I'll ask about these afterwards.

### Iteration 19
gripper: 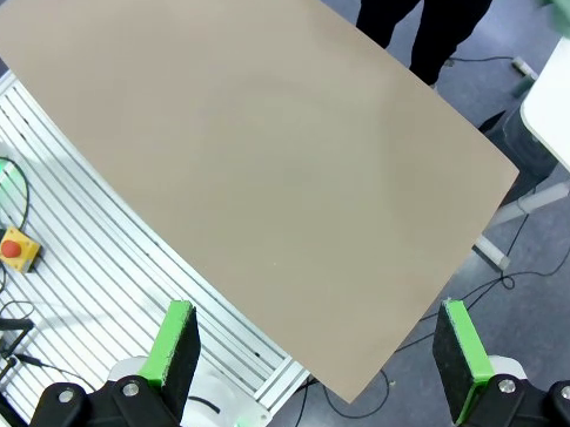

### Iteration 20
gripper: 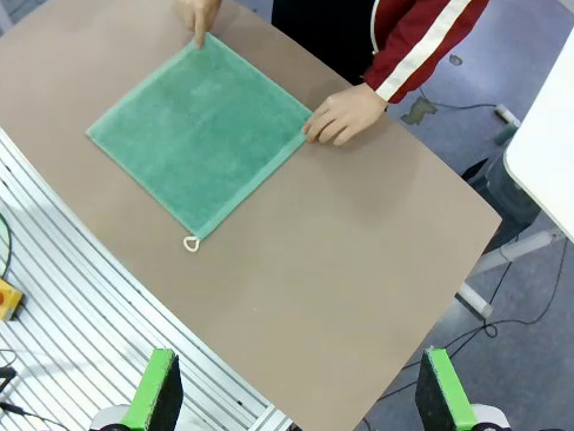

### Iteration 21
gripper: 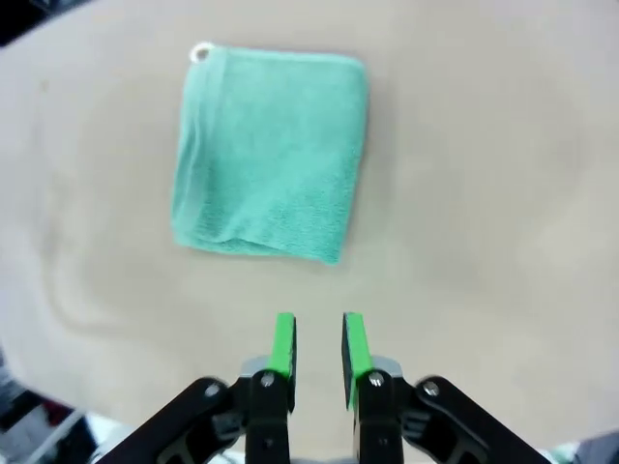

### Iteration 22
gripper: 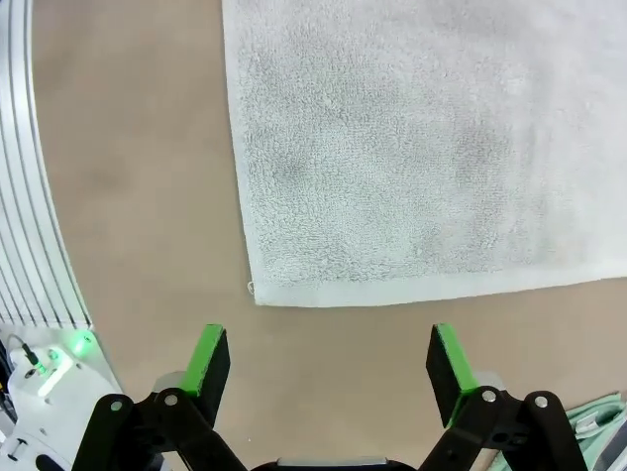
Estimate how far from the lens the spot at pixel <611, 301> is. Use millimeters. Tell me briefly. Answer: The spot at pixel <611, 301> sits about 228 millimeters away.
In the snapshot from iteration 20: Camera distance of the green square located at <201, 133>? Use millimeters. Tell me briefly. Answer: Estimated at 819 millimeters.
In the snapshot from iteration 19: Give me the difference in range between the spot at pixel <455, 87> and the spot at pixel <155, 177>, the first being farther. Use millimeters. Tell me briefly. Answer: Around 1136 millimeters, I think.
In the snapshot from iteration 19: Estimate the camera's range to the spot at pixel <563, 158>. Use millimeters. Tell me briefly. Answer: Depth: 861 millimeters.
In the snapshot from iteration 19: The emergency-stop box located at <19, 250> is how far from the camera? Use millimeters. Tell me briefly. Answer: Close to 770 millimeters.
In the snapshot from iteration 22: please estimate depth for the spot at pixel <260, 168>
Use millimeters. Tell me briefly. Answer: About 191 millimeters from the camera.
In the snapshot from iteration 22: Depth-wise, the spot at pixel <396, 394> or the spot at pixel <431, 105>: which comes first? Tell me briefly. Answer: The nearer one is the spot at pixel <431, 105>.
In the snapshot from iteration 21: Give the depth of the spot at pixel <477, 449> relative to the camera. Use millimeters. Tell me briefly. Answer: That's 72 millimeters.
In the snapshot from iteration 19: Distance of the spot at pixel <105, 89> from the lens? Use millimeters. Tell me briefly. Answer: Somewhere near 784 millimeters.
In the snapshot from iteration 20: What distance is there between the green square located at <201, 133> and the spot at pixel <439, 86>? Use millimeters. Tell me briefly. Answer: approx 1649 millimeters
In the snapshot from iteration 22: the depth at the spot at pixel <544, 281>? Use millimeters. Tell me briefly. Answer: 218 millimeters from the camera.
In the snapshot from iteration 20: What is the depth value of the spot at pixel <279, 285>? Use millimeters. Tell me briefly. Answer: About 747 millimeters from the camera.
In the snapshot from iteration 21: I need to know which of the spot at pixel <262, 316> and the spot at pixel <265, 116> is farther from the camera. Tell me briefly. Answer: The spot at pixel <262, 316> is more distant.
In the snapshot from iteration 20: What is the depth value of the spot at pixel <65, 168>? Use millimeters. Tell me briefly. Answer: That's 761 millimeters.
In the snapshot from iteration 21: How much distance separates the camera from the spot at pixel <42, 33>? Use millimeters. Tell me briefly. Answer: About 322 millimeters from the camera.
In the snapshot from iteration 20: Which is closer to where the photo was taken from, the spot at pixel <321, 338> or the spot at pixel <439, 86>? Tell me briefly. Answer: It's the spot at pixel <321, 338>.
